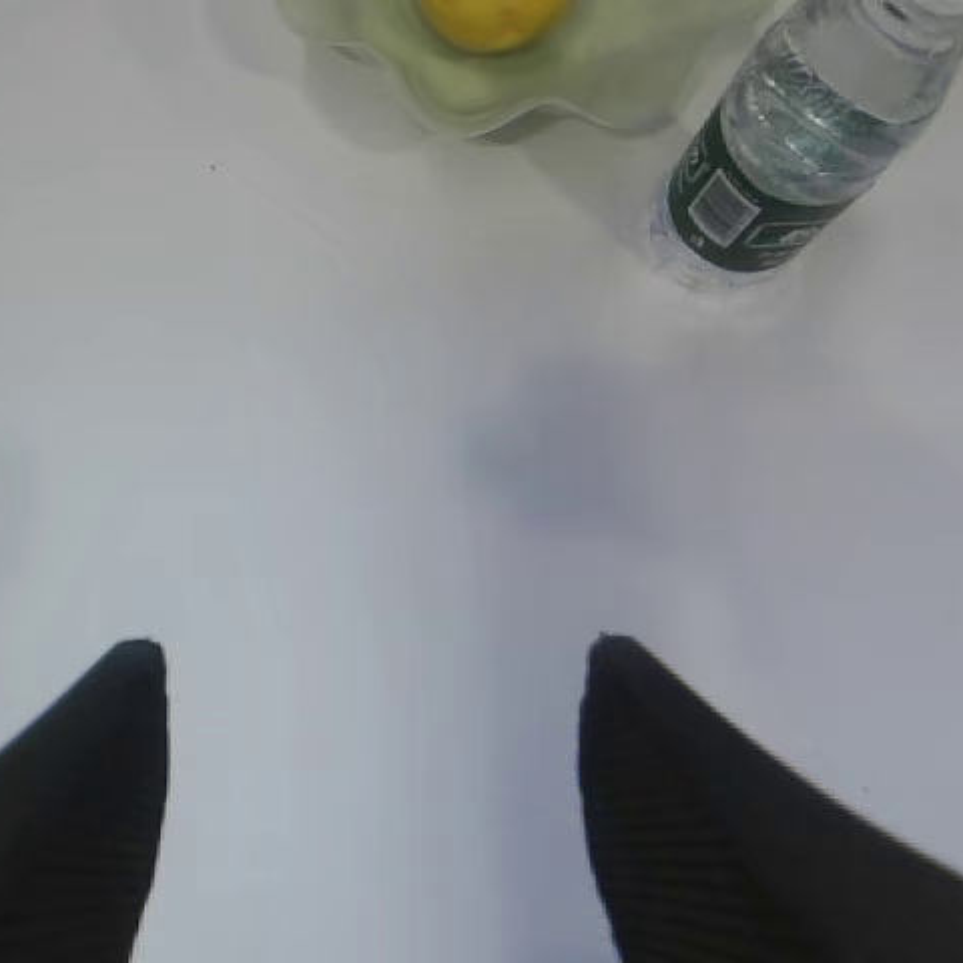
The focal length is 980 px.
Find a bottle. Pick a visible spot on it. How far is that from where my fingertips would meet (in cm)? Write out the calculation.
Where the fingertips would meet: at (375, 708), depth ≈ 12.0 cm
Bottle: at (787, 143), depth ≈ 31.9 cm
Forward = object depth − fingertip depth = 31.9 − 12.0 = 19.9 cm
Right of the fingertips ≈ 13.5 cm
Down from the fingertips ≈ -12.9 cm
Distance = √(forward² + right² + down²) = √(19.9² + 13.5² + (-12.9)²) = 27.3 cm
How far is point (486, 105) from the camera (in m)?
0.432
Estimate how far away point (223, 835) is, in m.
0.357
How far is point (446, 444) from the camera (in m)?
0.397
